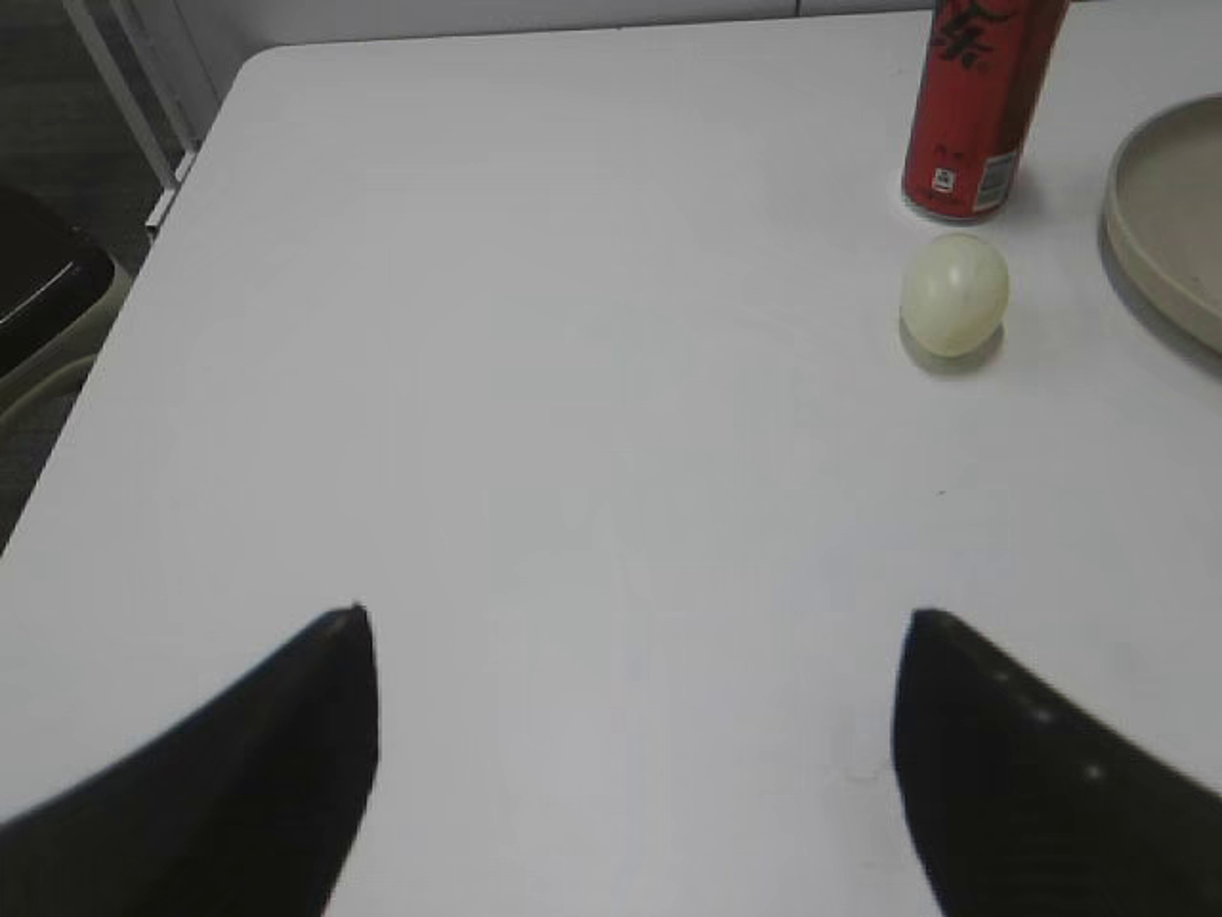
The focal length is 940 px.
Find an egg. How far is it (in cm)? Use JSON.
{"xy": [955, 295], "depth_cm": 39.8}
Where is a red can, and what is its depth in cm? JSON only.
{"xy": [978, 104], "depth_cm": 43.3}
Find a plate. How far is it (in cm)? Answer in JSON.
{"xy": [1156, 218], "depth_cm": 45.3}
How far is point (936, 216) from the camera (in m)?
0.477
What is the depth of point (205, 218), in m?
0.529
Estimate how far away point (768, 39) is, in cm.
58.8
